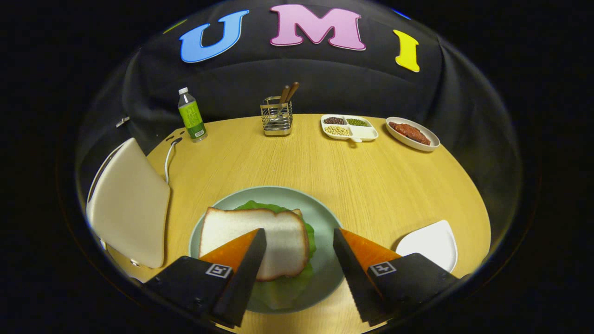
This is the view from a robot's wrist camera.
Would you say the spot at pixel (285, 258) lies more than 9 inches from where the camera is? Return a boolean.
False
Camera-to-spot at pixel (235, 195) range? Give it in inches. Spell it out.
Eight inches
Is the spot at pixel (293, 245) or the spot at pixel (289, 199) the nearer one?
The spot at pixel (293, 245)
Tell me how far it is between the spot at pixel (325, 211) and the spot at pixel (293, 245). Give it in inches. Spell it out.
Three inches
For this image, determine the depth of the spot at pixel (325, 211). Give it in inches. Spell it out.
Eight inches
What is the distance between the camera and the spot at pixel (412, 246)? Give it in inches. Spell it out.
Six inches
how far away is the spot at pixel (409, 187) from the camera in this shot
Give it in inches. Spell it out.
Ten inches
